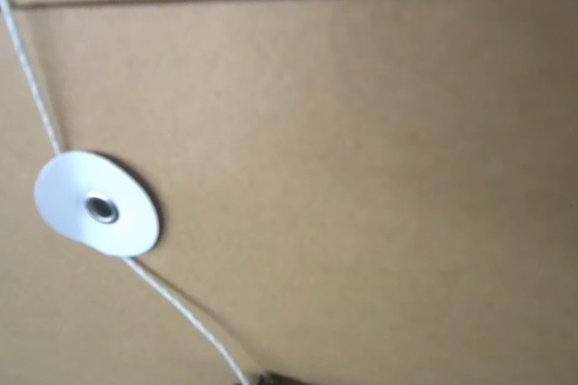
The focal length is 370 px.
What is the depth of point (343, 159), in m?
0.056
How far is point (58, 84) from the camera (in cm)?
6.6
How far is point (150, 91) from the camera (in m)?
0.060
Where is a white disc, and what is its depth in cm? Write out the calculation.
Location: (91, 201)
Endpoints: (38, 176), (159, 229)
Size in pixels = sqrt((159 - 38)^2 + (229 - 176)^2) = 132 px
Physical size ≈ 2.9 cm
Depth = focal length * physical size / size in pixels = 370 * 2.9 / 132 = 8.1 cm
